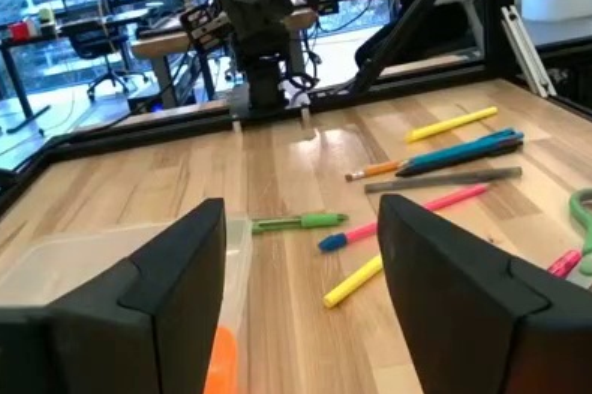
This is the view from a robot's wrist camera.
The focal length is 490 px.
Compared with the jaws, the grey pen is off to the right.
With the gripper as reference, the yellow pencil seen at [367, 271] sits to the right.
Distance from the fingertips to the pink pencil seen at [340, 240]: 13 in.
For the fingertips to be even with the grey pen, the arm must advance 13 in.
To be aimed dead at the yellow pencil seen at [367, 271], I should move in my camera view down.
